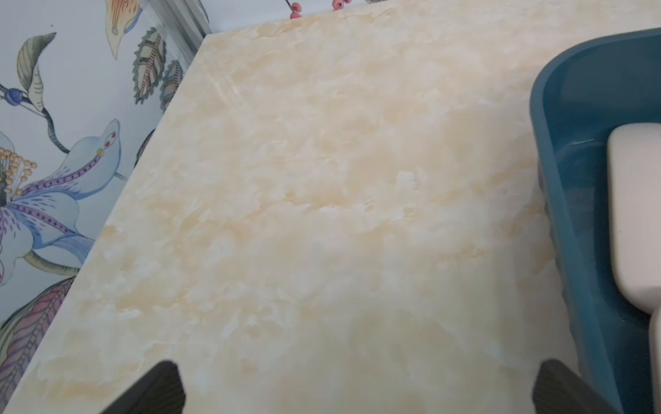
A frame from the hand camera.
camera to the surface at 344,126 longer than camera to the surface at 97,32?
nope
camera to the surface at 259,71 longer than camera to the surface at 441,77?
yep
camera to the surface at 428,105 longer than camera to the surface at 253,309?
yep
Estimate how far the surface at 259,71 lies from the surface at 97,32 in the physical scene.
15.8 cm
